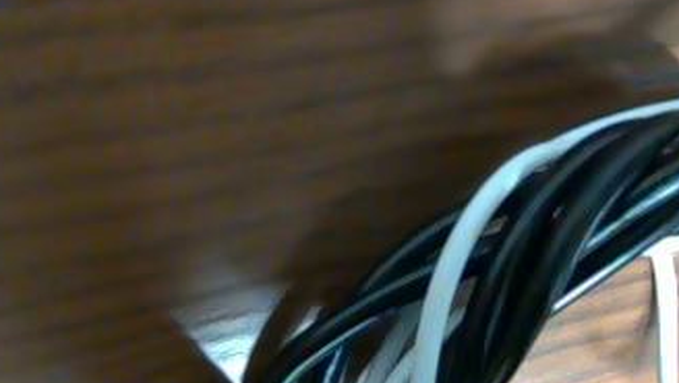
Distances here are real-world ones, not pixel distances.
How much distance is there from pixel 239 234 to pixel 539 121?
0.142 ft

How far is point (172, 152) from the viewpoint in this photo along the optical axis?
80 mm

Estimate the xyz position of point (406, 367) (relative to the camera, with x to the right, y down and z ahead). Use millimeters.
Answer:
(9, 24, 91)

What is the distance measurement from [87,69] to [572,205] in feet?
0.200

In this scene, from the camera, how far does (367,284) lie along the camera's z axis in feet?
0.296

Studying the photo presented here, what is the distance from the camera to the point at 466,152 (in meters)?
0.090

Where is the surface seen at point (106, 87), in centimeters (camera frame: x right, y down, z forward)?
(-2.6, -1.1, 7.6)

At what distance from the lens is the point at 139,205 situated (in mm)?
81

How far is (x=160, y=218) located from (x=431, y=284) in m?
0.035

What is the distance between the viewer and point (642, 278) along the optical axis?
107 millimetres

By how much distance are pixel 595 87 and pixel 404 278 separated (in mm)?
38

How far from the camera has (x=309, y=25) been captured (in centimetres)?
7.9

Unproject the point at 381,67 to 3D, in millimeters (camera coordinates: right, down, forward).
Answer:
(5, -15, 83)

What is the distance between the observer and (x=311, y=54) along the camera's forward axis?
0.081 meters

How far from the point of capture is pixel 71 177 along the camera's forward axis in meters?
0.078

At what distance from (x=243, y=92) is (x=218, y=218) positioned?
0.053 feet

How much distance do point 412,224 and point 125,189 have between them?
3.7 centimetres

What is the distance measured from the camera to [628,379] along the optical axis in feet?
0.374

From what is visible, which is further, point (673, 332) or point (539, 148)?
point (673, 332)

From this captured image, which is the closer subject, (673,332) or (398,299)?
(398,299)

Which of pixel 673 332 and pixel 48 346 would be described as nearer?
pixel 48 346
